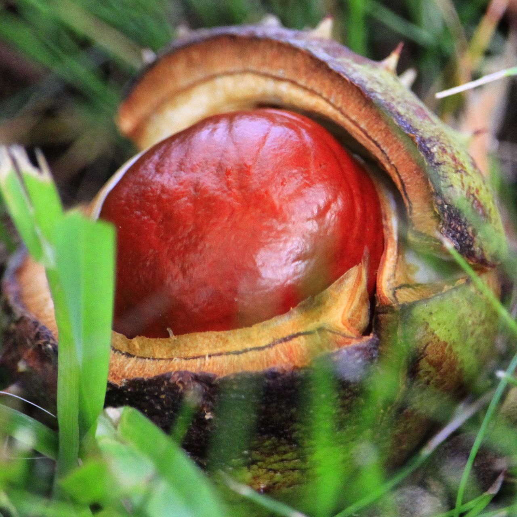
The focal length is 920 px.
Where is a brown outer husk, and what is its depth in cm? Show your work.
Position in the image: (348, 106)
Edge pixels: (175, 41), (498, 212)
Size in pixels = sqrt((498 - 175)^2 + (212 - 41)^2) = 365 px
Real size ≈ 4.4 cm
Distance from the camera = focal length * real size / size in pixels = 920 * 4.4 / 365 = 11.1 cm
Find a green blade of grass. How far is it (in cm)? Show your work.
Position in the image: (85, 308)
Edge pixels: (82, 216), (90, 429)
Size in pixels = sqrt((90 - 82)^2 + (429 - 216)^2) = 213 px
Real size ≈ 2.0 cm
Distance from the camera = focal length * real size / size in pixels = 920 * 2.0 / 213 = 8.6 cm
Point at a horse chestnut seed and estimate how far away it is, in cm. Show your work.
Position in the image: (236, 223)
Edge pixels: (116, 270), (367, 175)
Size in pixels = sqrt((367 - 116)^2 + (270 - 175)^2) = 268 px
Real size ≈ 3.0 cm
Distance from the camera = focal length * real size / size in pixels = 920 * 3.0 / 268 = 10.3 cm
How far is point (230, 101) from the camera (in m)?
0.127
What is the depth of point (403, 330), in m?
0.099
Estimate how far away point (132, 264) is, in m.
0.105
